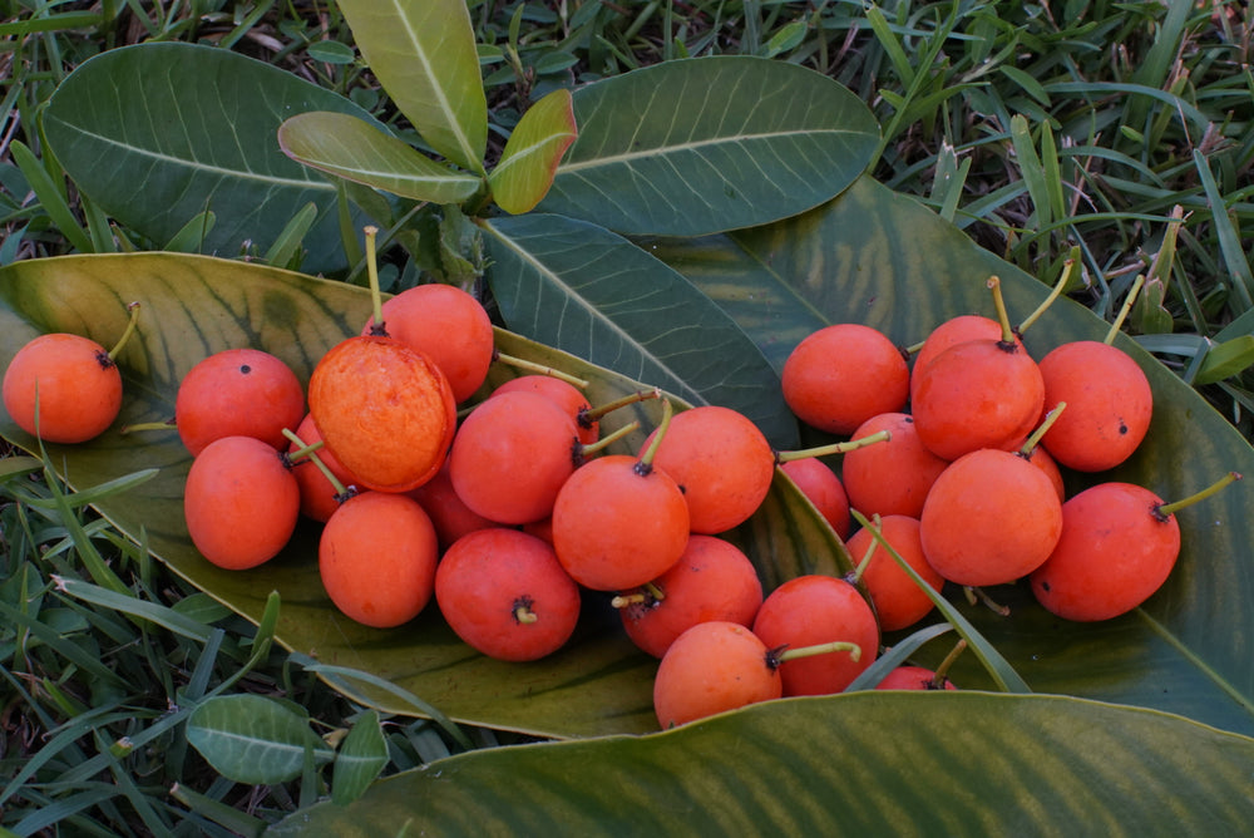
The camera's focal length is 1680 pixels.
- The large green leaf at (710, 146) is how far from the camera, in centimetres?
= 39.6
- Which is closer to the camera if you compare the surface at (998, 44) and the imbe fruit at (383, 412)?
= imbe fruit at (383, 412)
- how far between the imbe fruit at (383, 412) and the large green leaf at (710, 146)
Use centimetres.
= 13.0
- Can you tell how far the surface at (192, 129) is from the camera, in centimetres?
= 38.2
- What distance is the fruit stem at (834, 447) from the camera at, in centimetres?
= 31.4
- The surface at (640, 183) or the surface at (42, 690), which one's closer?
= surface at (42, 690)
